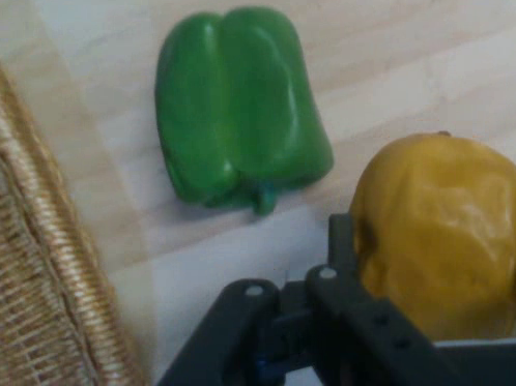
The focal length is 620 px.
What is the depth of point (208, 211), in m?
0.290
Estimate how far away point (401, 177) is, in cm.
17.1
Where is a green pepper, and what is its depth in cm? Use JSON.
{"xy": [238, 107], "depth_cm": 24.4}
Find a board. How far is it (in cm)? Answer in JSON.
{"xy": [489, 13], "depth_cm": 29.2}
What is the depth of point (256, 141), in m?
0.243
